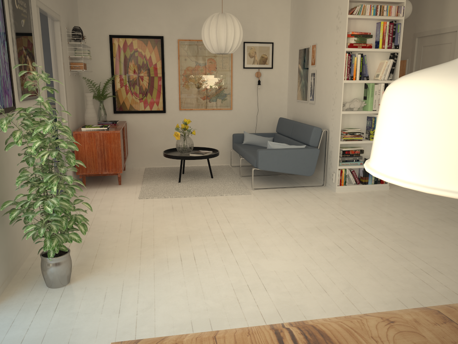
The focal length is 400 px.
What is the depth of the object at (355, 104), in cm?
474.8
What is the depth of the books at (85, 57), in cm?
537.9
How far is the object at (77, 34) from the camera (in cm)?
488.2
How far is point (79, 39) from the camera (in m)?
5.024
